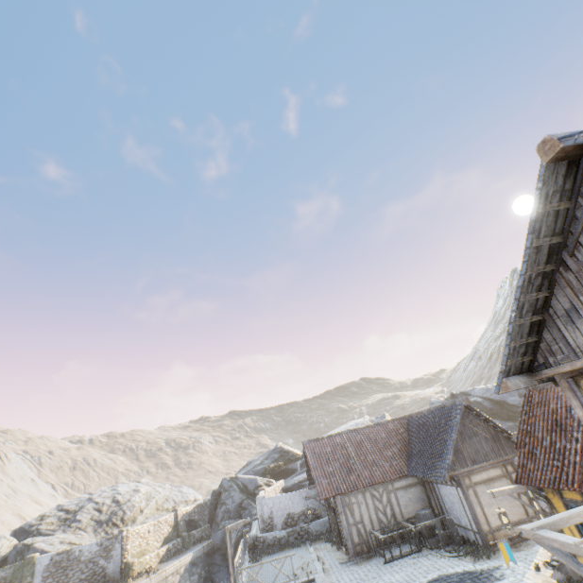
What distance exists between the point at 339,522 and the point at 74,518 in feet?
93.9

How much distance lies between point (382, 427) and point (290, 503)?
8845mm

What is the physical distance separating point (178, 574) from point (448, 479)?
2250 cm

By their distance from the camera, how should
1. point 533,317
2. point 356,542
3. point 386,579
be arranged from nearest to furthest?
point 533,317 → point 386,579 → point 356,542

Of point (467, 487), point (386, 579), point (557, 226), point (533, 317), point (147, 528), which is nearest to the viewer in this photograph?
point (557, 226)

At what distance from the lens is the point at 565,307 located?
17.1ft

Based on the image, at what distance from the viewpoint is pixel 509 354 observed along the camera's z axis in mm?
5807

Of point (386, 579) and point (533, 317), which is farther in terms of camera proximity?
point (386, 579)

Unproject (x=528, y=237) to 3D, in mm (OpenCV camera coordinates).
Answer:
(3930, -883, 4978)

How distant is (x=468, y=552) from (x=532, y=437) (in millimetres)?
6723

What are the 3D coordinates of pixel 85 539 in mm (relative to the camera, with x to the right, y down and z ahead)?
(-18269, 22038, 26813)

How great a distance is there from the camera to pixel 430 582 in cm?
1176

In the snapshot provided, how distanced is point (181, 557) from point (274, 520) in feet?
30.1

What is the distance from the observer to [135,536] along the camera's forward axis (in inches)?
965

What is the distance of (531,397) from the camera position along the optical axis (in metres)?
12.0

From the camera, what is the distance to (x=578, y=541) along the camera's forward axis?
5.91 meters

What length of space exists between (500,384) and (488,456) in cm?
1200

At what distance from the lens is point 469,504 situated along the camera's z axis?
13.7 m

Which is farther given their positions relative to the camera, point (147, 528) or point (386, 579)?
point (147, 528)

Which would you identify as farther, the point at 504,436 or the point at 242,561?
the point at 242,561

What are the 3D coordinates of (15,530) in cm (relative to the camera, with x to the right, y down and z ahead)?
(-2606, 2266, 2861)

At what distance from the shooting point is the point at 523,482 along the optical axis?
10365mm

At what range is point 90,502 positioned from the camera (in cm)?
3276
